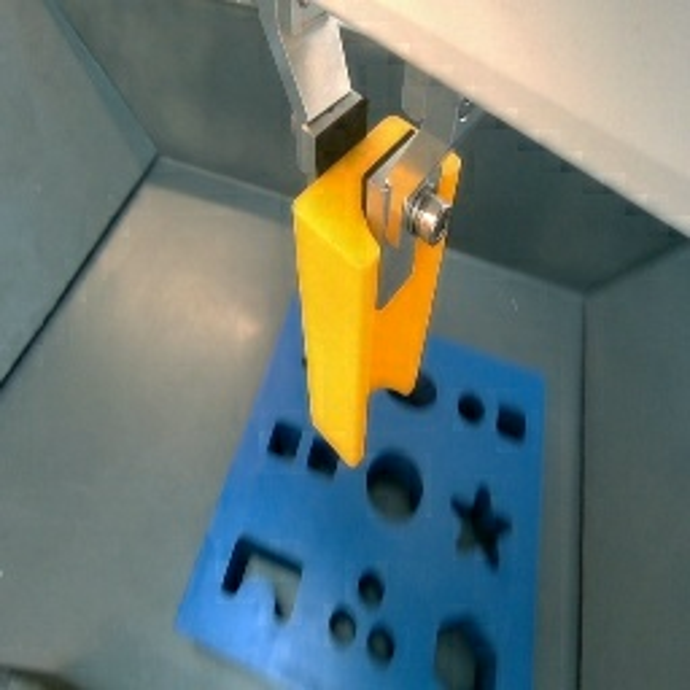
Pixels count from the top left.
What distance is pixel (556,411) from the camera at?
Approximately 39.8 centimetres.

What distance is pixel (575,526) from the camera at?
Approximately 35.4 centimetres.

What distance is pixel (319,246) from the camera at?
Approximately 12.3 centimetres.

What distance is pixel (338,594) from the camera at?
Approximately 28.5 centimetres.

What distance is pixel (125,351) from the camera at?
Approximately 42.2 centimetres.

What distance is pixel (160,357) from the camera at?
Approximately 42.0 centimetres.

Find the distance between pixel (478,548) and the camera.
Approximately 31.3 centimetres.

